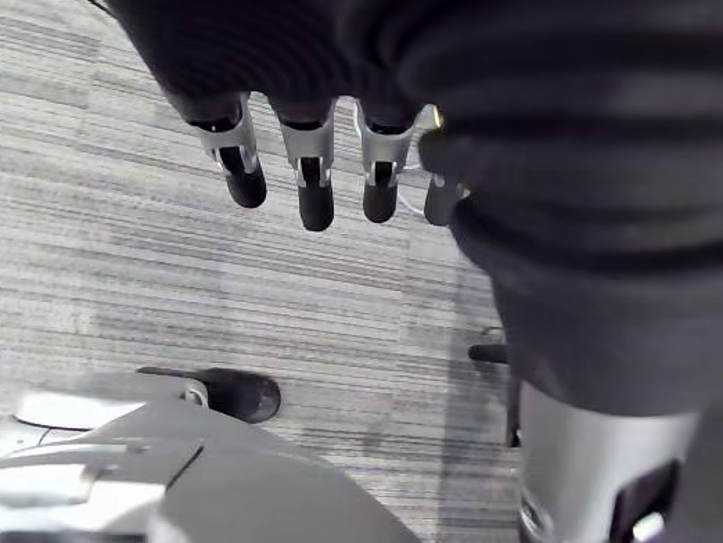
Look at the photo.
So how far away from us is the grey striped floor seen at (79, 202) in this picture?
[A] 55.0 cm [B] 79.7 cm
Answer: [A] 55.0 cm
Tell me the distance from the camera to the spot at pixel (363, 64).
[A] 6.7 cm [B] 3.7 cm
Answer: [A] 6.7 cm
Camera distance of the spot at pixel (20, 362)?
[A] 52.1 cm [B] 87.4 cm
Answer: [A] 52.1 cm
